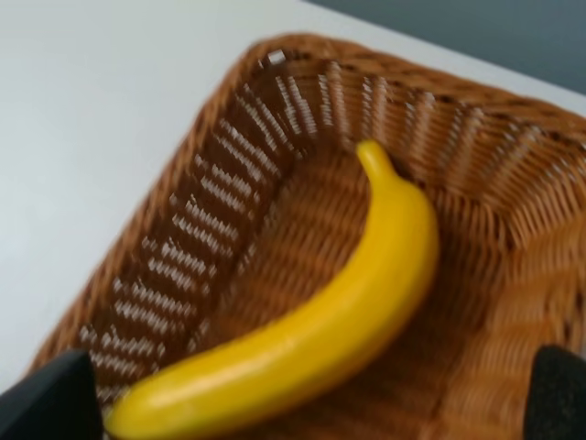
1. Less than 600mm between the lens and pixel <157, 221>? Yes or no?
yes
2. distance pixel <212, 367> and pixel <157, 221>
Best guess: 75mm.
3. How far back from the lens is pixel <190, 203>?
Its depth is about 288mm.
